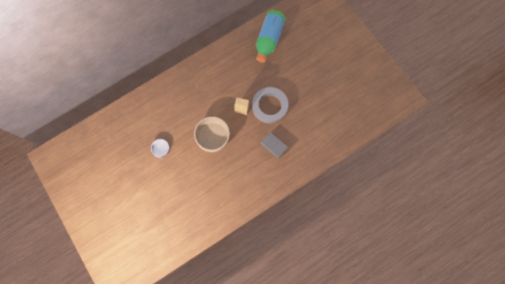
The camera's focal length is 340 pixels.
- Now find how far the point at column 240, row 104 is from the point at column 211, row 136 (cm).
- 14 centimetres.
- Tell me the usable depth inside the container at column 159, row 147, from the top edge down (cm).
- 2 centimetres.
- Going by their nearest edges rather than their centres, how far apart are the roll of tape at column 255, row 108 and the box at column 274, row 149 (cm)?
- 4 centimetres.
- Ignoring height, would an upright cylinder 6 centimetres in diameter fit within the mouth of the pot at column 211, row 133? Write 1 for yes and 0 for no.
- 1
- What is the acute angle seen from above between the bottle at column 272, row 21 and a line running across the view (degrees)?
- 72 deg.
